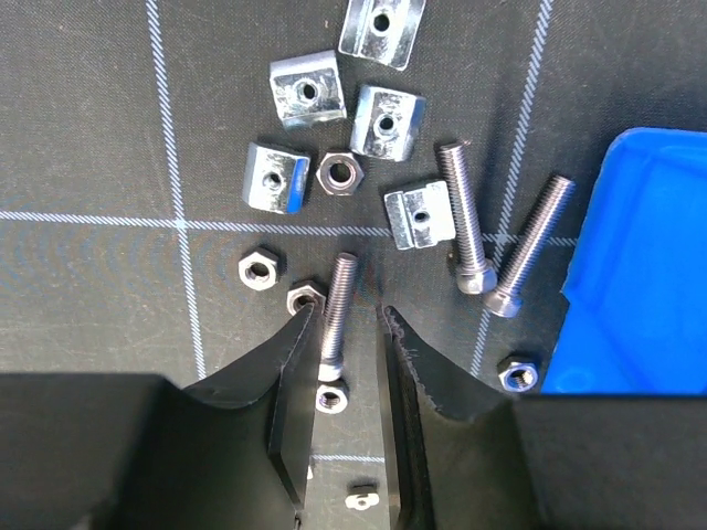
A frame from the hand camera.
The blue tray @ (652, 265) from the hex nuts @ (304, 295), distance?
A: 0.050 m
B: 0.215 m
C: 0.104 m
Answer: C
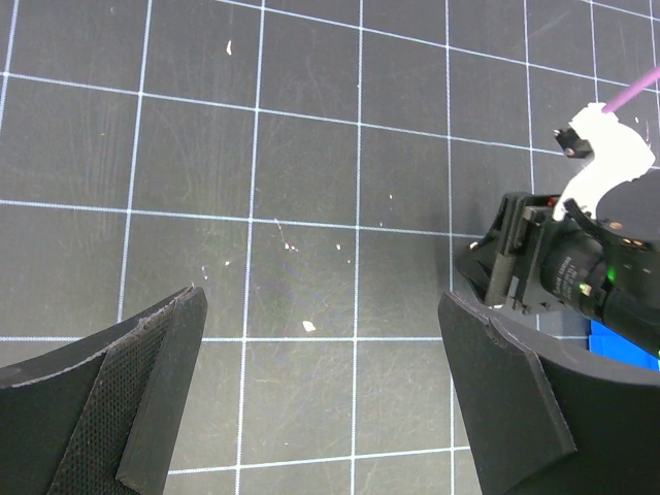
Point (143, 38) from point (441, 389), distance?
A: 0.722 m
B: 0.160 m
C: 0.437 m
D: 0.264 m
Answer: C
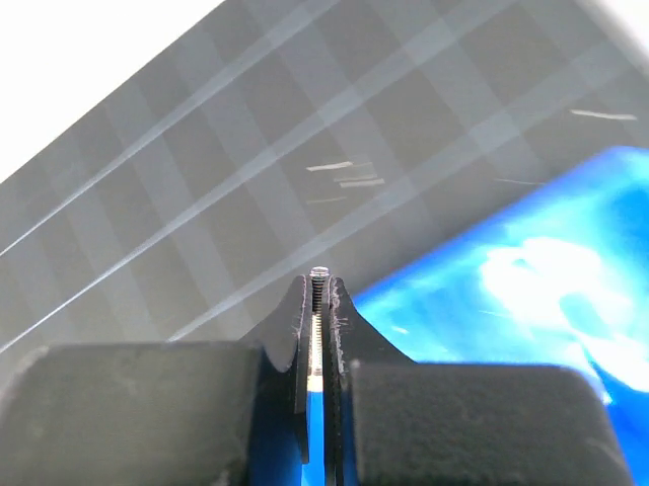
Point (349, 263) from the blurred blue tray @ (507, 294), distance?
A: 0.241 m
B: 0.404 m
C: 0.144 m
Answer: C
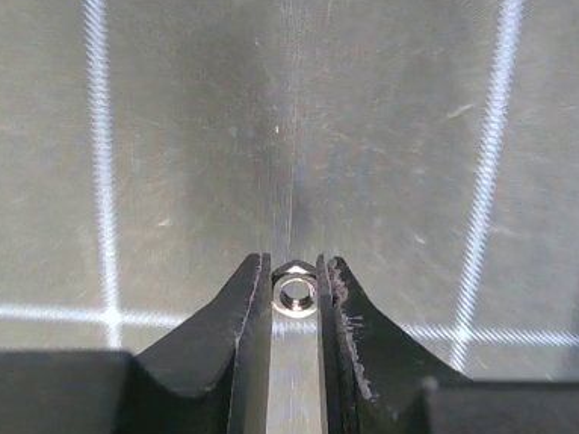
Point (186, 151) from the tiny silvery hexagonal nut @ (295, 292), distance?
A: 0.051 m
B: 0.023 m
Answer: A
